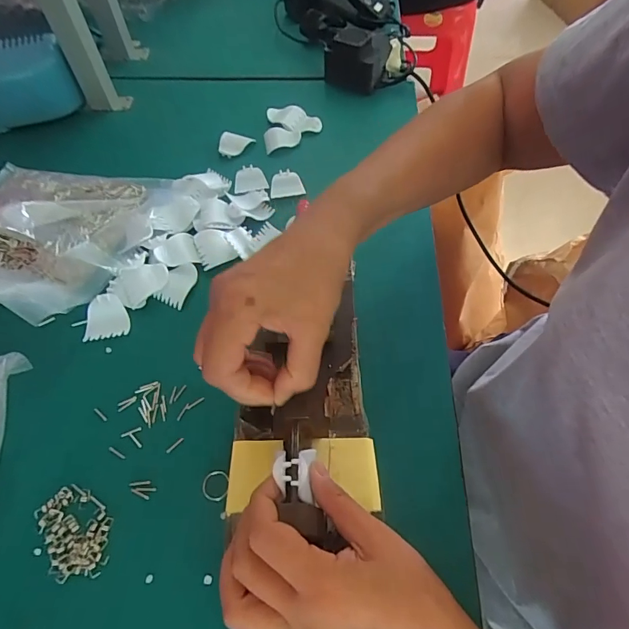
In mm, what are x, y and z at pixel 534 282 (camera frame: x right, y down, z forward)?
(341, -50, 649)

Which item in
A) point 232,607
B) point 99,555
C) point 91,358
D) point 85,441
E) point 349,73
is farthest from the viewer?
point 349,73

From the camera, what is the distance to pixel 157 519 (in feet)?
0.993

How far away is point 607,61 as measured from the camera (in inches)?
9.67

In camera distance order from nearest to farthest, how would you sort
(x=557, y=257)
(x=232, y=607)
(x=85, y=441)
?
1. (x=232, y=607)
2. (x=85, y=441)
3. (x=557, y=257)

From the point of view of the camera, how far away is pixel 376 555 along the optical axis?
242 mm

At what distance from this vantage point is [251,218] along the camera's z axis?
1.463ft

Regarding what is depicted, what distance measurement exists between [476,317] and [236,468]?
820 mm

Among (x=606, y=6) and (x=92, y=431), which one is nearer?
(x=606, y=6)

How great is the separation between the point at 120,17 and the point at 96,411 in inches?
23.29

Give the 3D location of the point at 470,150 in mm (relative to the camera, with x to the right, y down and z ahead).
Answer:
(122, -127, 326)

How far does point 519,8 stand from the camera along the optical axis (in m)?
2.168

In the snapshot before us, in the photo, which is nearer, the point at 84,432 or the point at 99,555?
the point at 99,555

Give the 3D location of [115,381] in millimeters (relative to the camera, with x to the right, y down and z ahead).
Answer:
(-172, 58, 362)

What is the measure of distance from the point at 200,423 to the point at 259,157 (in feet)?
1.064

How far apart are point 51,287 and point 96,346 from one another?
0.220 ft

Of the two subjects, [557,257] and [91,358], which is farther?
[557,257]

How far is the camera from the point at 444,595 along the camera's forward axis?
0.234m

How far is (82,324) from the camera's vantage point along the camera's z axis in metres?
0.394

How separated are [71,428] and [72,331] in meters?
0.093

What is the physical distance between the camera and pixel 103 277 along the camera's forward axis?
399 millimetres

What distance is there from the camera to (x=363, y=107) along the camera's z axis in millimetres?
567

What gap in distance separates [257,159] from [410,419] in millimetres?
345
